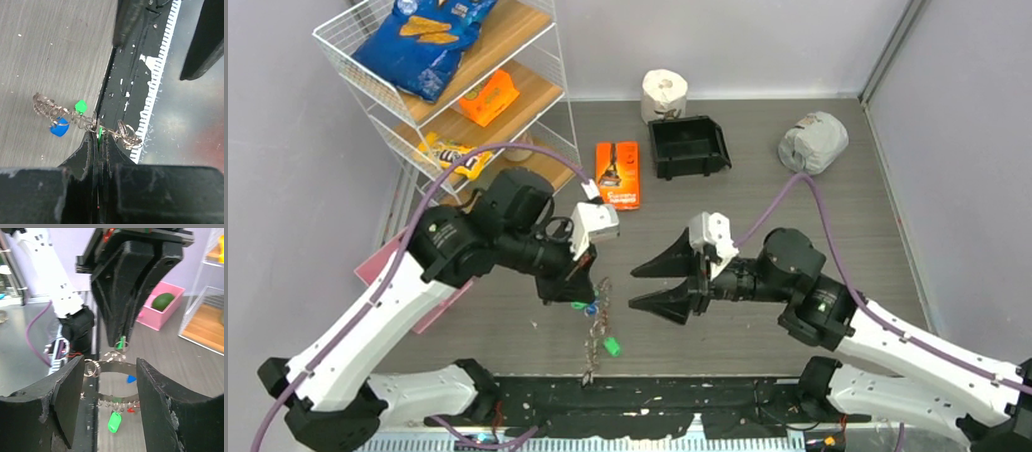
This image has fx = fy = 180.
(1) Find the distance between the spot at <15, 100> and the spot at <132, 99>. Measure in m.
Solution: 0.255 m.
(2) Report the depth value at the spot at <193, 61>. Measure in m.
Solution: 0.111 m.
(3) Need depth of the spot at <88, 29> from the camera. Measure in m.
Solution: 0.397 m.
(4) Does the spot at <140, 37> lie farther from the camera than the spot at <189, 177>?
Solution: Yes.
